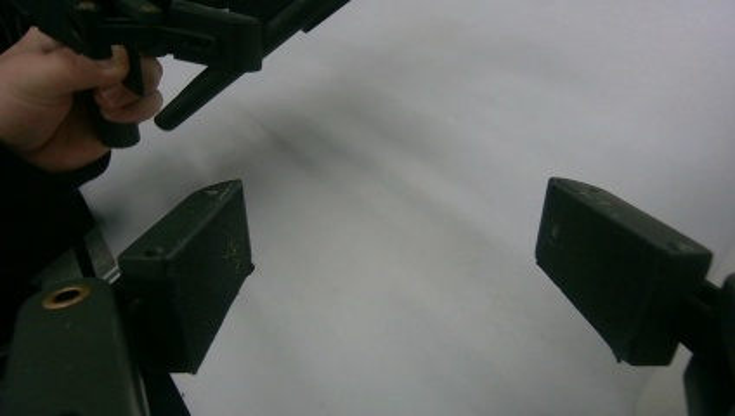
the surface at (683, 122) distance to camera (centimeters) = 21
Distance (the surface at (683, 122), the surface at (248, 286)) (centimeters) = 27
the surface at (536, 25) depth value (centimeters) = 29
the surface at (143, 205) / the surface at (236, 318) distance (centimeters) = 16
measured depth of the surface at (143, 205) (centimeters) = 32
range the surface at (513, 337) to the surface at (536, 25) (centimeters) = 24
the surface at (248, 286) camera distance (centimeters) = 24
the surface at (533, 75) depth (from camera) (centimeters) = 26
